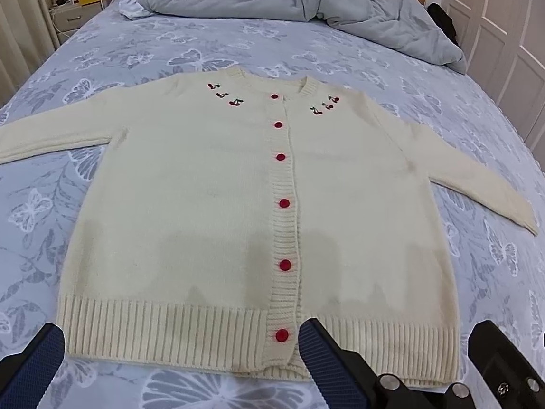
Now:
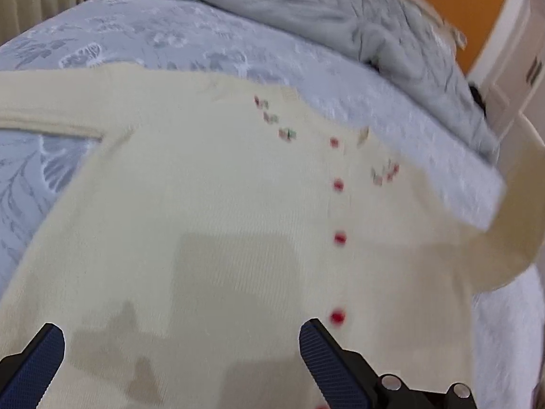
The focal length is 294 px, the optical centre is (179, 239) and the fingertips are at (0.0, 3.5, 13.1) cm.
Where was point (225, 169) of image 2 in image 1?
[192, 138]
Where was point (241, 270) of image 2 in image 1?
[213, 193]
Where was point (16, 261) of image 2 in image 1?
[74, 221]
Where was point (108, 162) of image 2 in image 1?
[116, 153]
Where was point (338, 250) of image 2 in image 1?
[283, 166]
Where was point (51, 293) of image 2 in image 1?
[99, 233]
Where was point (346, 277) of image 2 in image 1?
[291, 180]
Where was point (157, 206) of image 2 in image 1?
[153, 170]
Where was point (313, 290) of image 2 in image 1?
[265, 194]
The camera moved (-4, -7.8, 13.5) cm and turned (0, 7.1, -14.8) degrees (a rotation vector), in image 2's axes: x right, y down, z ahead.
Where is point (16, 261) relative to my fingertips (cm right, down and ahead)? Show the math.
Same point in image 1: (74, 221)
Lens distortion: too large to triangulate
Depth: about 20.0 cm
Right of the camera: about -12.5 cm
Down from the camera: about 1.7 cm
From the fingertips = (right, down, depth) - fingertips = (-12.5, 1.7, 20.0) - (0.0, 3.5, 13.1) = (-12.5, -1.8, 6.9) cm
Would the fingertips close on that exact spot? no
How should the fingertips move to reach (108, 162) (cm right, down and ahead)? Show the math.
Same point in image 1: (116, 153)
Lens distortion: too large to triangulate
Depth: about 26.5 cm
Right of the camera: about -6.7 cm
Down from the camera: about -7.3 cm
From the fingertips = (right, down, depth) - fingertips = (-6.7, -7.3, 26.5) - (0.0, 3.5, 13.1) = (-6.7, -10.8, 13.4) cm
Would the fingertips close on that exact spot? no
